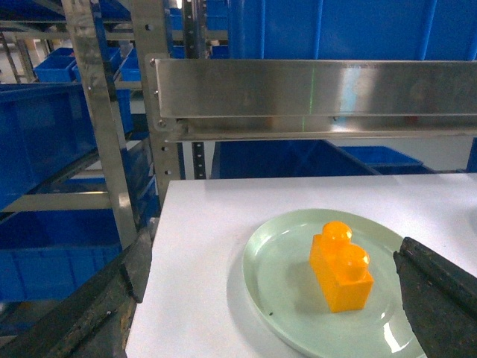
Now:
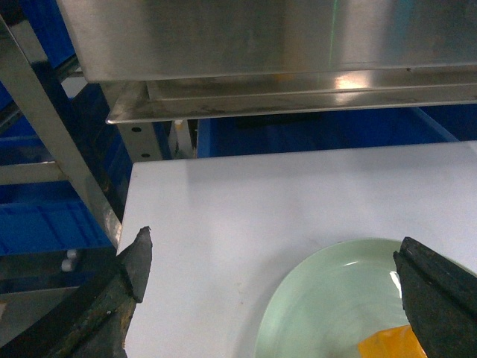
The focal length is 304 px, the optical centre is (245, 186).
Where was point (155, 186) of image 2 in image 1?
[183, 191]
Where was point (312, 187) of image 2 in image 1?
[286, 193]
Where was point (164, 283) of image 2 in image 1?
[189, 234]
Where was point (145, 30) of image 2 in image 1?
[194, 92]
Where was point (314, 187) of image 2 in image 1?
[287, 193]
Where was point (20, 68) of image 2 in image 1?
[108, 124]
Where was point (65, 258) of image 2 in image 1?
hidden
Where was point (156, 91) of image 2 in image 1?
[193, 130]
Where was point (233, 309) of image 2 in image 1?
[232, 245]
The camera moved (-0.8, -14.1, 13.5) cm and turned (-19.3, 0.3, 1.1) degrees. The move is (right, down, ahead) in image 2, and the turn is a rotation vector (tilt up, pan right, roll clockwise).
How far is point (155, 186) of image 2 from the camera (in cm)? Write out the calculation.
Same point in image 1: (183, 191)
Lens distortion: small
Without the rotation = (183, 191) rotated by (19.3, -0.3, -1.1) degrees = (177, 86)
Shift in y = 86 - 186 = -100 px
Pixels from centre = 86 - 186 = -100 px
Depth = (focal length * move down - pixels from centre * move ahead) / shift = (304 * (-14.1) - (-100) * 13.5) / (-100) = (-4286.4 - (-1350)) / (-100) = -2936.4 / (-100) = 29.4 cm
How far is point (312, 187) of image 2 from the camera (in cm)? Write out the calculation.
Same point in image 1: (286, 193)
Lens distortion: small
Without the rotation = (286, 193) rotated by (19.3, -0.3, -1.1) degrees = (286, 87)
Shift in y = 87 - 187 = -100 px
Pixels from centre = 87 - 186 = -99 px
Depth = (focal length * move down - pixels from centre * move ahead) / shift = (304 * (-14.1) - (-99) * 13.5) / (-100) = (-4286.4 - (-1336.5)) / (-100) = -2949.9 / (-100) = 29.5 cm
